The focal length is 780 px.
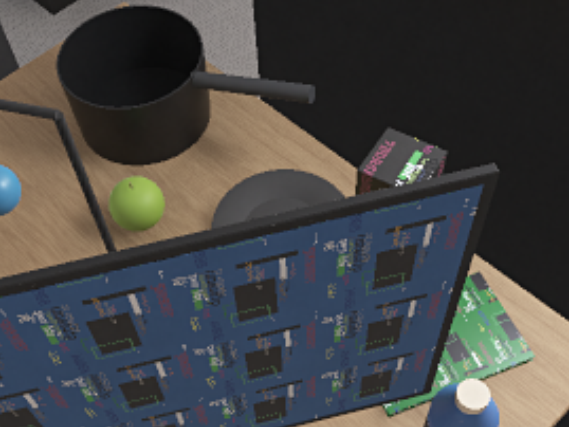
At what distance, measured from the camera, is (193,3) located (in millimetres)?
2730

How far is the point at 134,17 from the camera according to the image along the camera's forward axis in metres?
1.134

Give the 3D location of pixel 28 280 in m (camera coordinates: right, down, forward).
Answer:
(-0.148, 0.038, 0.440)

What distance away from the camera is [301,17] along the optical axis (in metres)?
1.481

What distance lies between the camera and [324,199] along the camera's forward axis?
103.5 cm

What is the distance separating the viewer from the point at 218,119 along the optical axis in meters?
1.143

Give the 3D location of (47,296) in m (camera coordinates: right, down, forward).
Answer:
(-0.142, 0.050, 0.455)

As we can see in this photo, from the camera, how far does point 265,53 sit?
5.418 feet

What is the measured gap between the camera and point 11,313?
1.507 feet

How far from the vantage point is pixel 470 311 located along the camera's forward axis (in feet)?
3.046

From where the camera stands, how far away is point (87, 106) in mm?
1016

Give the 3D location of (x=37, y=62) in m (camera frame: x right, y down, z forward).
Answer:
(-0.389, -0.236, 1.230)
